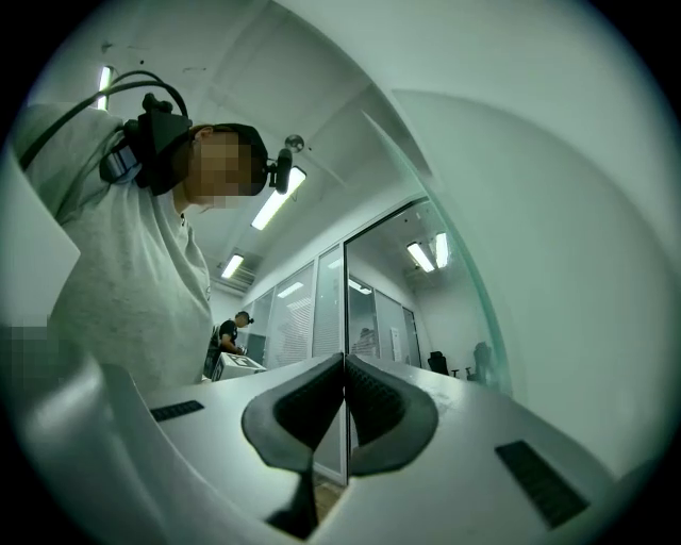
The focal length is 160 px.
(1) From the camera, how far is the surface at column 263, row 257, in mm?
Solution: 4138
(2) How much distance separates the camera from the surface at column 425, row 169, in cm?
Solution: 132.5
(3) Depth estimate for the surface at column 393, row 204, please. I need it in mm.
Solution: 1431
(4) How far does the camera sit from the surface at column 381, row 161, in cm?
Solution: 189.0
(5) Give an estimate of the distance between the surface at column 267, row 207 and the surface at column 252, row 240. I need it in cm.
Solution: 211.6
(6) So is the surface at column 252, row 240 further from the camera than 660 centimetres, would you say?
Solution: Nope.
